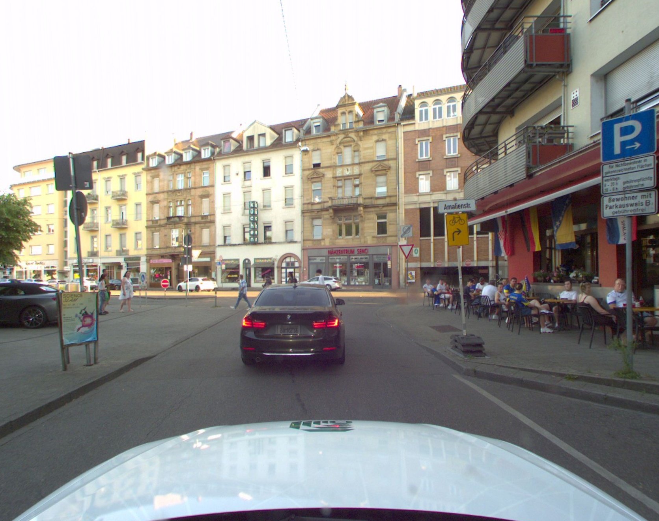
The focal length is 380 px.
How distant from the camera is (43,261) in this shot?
5850 centimetres

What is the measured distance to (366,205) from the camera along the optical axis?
40.3 metres

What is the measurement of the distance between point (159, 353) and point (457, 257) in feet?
109

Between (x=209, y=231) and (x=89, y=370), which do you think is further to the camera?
(x=209, y=231)

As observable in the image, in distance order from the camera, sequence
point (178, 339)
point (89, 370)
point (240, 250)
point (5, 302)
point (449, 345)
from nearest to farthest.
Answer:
point (89, 370)
point (449, 345)
point (178, 339)
point (5, 302)
point (240, 250)

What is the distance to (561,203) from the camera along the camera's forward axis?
10776mm

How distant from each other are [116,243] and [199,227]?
47.7ft

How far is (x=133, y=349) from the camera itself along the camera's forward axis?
8140 mm

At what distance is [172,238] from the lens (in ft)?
159

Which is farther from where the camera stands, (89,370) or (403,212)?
(403,212)

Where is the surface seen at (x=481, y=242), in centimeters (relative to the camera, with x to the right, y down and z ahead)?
(1426, -160, 3659)

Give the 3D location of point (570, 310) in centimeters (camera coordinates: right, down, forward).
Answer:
(618, 128, 1005)

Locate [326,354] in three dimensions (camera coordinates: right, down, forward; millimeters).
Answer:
(-48, 1429, 5852)

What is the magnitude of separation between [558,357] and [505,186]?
19.7ft

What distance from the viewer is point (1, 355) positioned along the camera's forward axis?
707 cm

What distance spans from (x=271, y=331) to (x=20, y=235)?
2284 cm

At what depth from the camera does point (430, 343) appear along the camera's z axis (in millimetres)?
8538

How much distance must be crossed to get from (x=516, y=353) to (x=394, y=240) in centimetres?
3251

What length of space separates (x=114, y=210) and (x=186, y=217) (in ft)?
43.1

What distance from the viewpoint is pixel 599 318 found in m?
7.60

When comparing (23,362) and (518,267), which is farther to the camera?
(518,267)

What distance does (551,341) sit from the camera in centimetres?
825

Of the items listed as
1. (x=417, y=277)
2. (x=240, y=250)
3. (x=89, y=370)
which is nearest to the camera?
(x=89, y=370)
